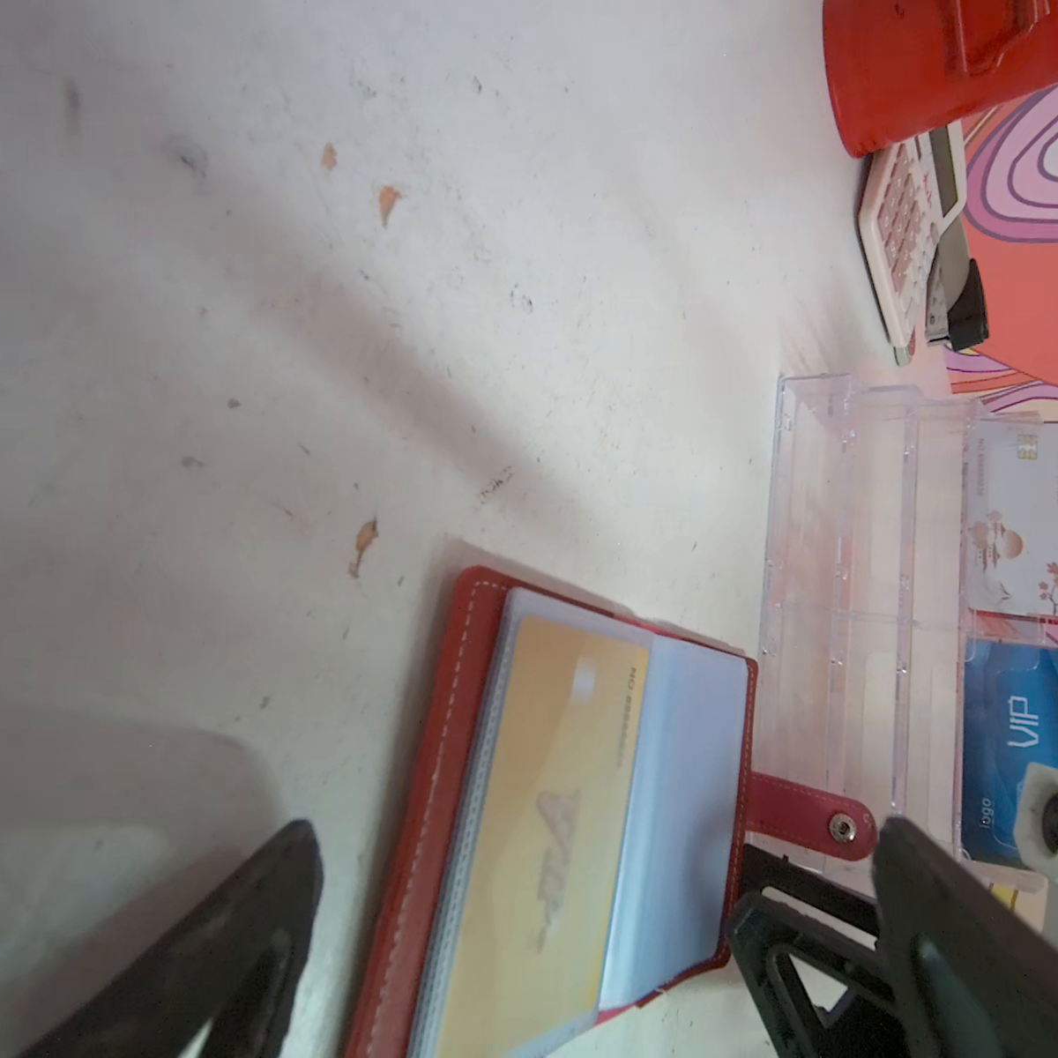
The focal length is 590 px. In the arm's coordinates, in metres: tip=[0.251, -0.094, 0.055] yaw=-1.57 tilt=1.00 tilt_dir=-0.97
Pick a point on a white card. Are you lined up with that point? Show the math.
White card: pixel (1027, 523)
Where the gripper would land if lowered straight down: (426, 792)
Offset right in the image ~ 0.271 m
Offset up in the image ~ 0.055 m
Image right, in the arm's axes = (cos(yaw), sin(yaw)) = (cos(-1.57), sin(-1.57)) = (0.001, -1.000)
Image up, in the arm's axes = (-sin(yaw), cos(yaw)) = (1.000, 0.001)
Move = offset right * image right + offset up * image up = 0.271 * (0.001, -1.000) + 0.055 * (1.000, 0.001) = (0.055, -0.271) m
Goal = tip + move = (0.251, -0.094) + (0.055, -0.271) = (0.306, -0.365) m
Distance to move = sqrt(0.055**2 + (-0.271)**2) = 0.277 m
Lined up (within 0.02 m)? 0.277 >= 0.02, so no
